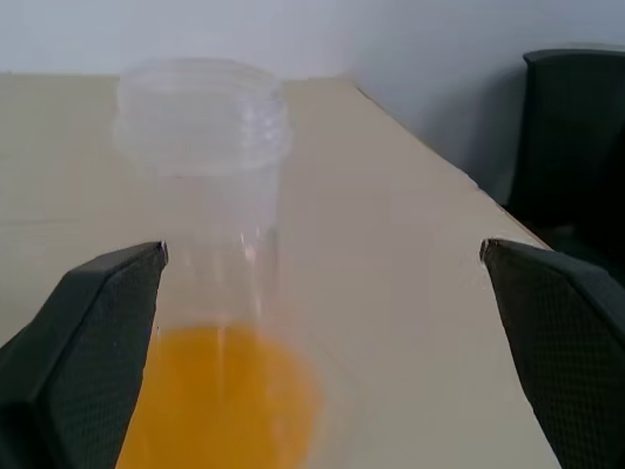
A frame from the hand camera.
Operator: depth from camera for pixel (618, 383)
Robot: Looks like 63 millimetres.
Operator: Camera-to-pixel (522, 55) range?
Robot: Close to 879 millimetres.
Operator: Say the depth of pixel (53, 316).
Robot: 66 millimetres, roughly.
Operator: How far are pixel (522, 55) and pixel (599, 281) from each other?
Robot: Roughly 946 millimetres.
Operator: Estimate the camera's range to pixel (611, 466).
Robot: The camera is 65 millimetres from pixel (611, 466).
